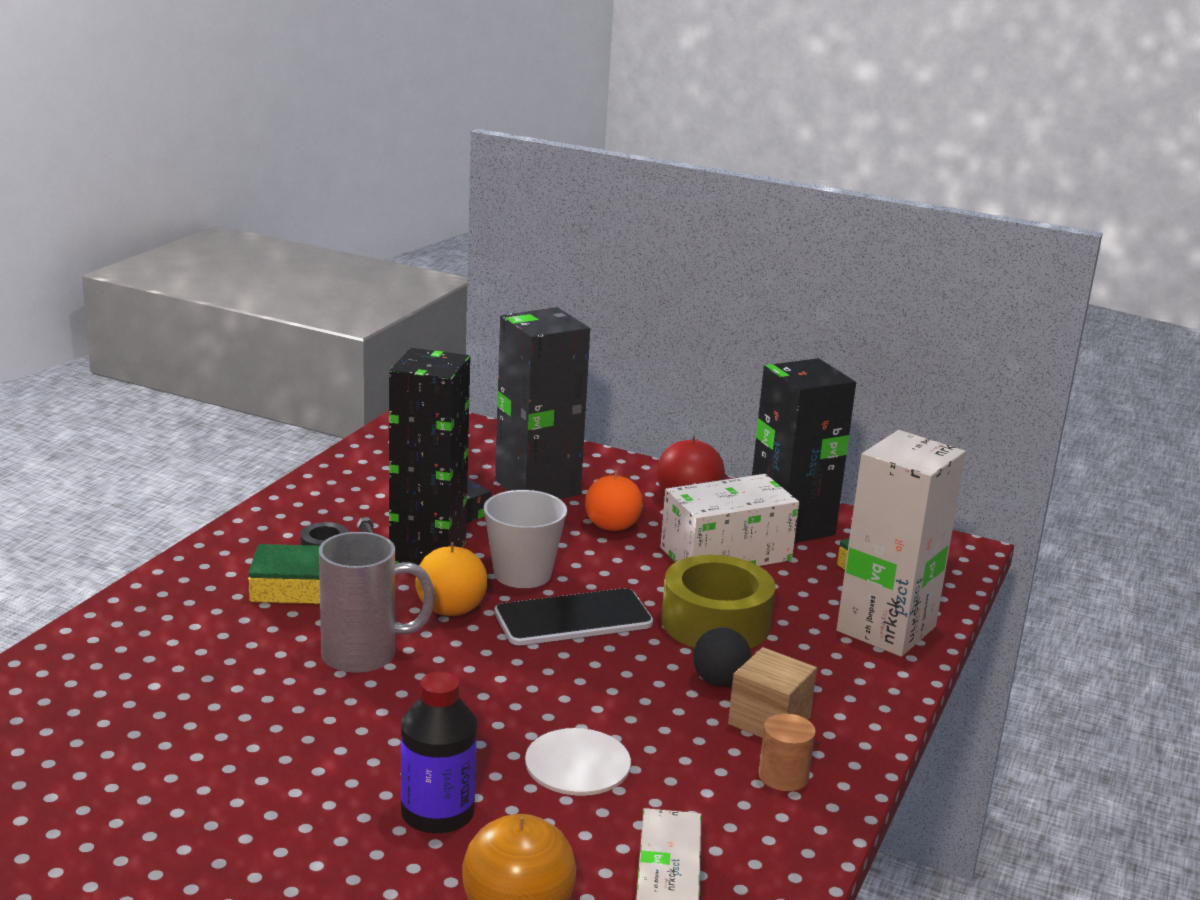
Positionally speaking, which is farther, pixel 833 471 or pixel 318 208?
pixel 318 208

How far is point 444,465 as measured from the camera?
5.074 feet

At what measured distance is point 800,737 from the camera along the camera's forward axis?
1.28 metres

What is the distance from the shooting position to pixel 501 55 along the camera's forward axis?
4.67 metres

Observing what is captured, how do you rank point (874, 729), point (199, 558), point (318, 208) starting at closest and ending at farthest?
point (874, 729), point (199, 558), point (318, 208)

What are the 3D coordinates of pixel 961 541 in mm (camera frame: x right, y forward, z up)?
(408, 1726, -103)

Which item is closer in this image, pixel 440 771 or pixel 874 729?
pixel 440 771

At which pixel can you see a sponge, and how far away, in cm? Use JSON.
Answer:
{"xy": [285, 574], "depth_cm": 150.5}

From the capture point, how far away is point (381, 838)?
120.5 centimetres

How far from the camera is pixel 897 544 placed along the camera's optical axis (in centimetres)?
145.7

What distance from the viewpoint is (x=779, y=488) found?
1.66m

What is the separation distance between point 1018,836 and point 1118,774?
0.26 metres

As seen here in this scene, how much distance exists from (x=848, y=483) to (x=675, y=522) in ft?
1.40

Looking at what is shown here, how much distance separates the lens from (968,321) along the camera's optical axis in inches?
72.22

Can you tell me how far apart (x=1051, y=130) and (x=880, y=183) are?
0.56 meters

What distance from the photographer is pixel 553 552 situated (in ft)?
5.15

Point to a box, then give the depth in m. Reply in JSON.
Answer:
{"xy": [806, 439], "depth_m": 1.646}

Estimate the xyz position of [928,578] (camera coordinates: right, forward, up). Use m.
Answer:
(0.320, 1.490, -0.125)

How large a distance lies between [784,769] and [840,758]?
7.9 centimetres
